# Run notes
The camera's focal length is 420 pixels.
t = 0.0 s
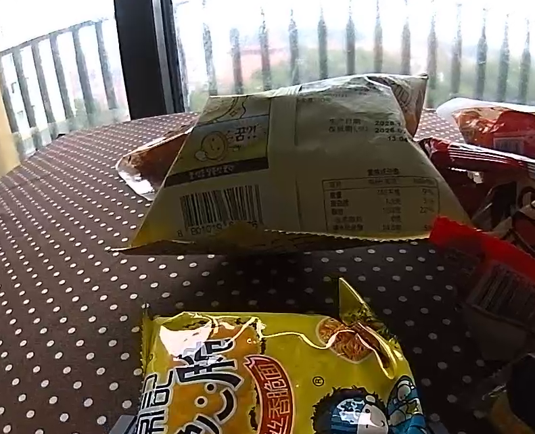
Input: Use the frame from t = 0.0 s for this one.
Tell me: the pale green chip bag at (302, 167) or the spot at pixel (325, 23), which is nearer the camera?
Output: pale green chip bag at (302, 167)
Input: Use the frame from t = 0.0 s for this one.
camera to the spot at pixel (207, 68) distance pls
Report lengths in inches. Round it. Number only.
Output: 74
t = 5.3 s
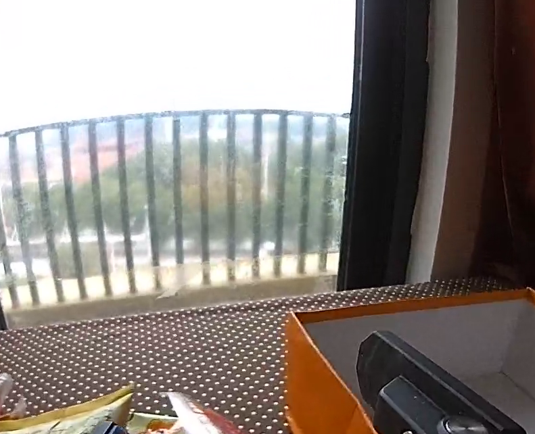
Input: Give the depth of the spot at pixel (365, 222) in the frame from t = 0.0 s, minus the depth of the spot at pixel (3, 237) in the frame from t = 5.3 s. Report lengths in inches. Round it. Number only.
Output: -20
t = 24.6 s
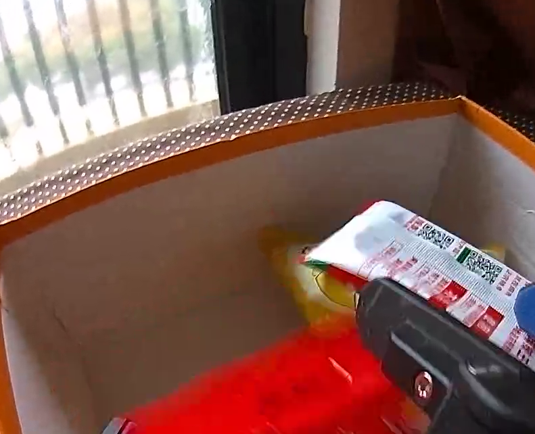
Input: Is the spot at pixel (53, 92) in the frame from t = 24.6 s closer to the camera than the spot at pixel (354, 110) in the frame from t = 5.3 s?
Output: Yes
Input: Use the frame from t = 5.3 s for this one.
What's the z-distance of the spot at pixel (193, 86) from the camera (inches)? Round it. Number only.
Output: 27
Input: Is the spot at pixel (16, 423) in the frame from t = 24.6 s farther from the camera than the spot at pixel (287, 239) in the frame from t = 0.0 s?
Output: No
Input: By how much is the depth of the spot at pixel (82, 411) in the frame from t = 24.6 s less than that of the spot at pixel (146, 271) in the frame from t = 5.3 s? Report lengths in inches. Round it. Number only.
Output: 22
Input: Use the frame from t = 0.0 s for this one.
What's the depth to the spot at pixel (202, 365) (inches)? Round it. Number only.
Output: 4
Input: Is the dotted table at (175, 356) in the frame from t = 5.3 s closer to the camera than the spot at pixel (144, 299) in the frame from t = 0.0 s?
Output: No
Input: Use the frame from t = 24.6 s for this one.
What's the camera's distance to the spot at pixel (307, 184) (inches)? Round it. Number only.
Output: 9
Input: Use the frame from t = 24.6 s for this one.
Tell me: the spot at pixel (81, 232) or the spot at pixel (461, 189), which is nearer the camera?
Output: spot at pixel (81, 232)
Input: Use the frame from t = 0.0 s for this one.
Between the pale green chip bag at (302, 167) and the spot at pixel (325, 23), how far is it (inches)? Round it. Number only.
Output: 73
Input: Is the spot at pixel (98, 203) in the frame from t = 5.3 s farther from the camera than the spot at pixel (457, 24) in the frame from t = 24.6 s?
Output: Yes
